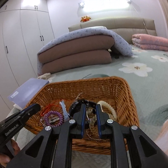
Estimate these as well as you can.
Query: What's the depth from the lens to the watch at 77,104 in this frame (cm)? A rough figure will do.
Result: The range from the camera to the watch at 77,104 is 16 centimeters.
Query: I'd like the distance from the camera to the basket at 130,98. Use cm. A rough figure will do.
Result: The basket at 130,98 sits 13 centimeters from the camera.
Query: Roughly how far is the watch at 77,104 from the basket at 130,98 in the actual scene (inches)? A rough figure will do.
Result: As the crow flies, the watch at 77,104 to the basket at 130,98 is 4 inches.
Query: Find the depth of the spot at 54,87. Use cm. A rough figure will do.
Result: Looking through the camera, the spot at 54,87 is about 28 centimeters away.
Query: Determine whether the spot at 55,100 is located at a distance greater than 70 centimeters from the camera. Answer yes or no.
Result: no
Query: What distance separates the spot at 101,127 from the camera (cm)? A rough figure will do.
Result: Relative to the camera, the spot at 101,127 sits at a depth of 7 centimeters.
